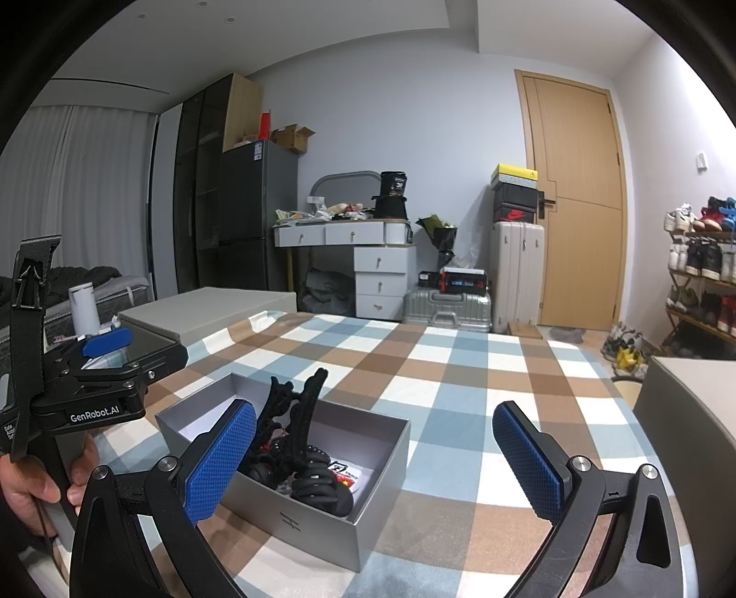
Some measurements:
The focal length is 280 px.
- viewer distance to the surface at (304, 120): 2023 mm
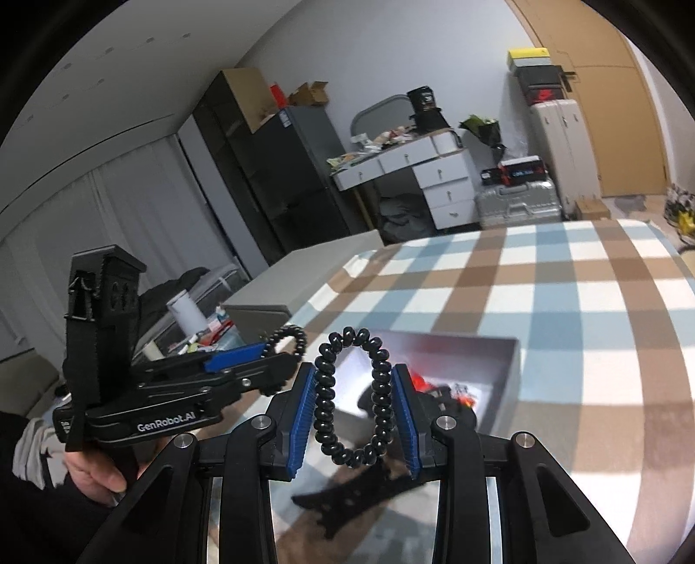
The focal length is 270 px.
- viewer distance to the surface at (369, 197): 2172 mm
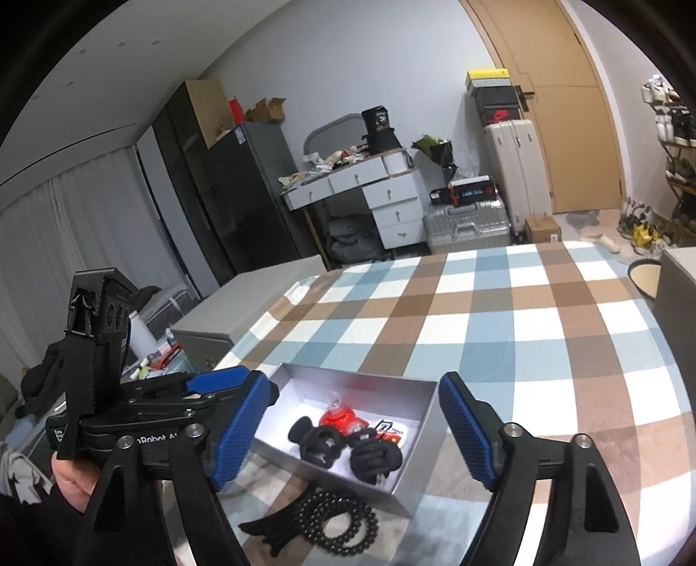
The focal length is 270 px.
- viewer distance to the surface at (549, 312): 284 mm
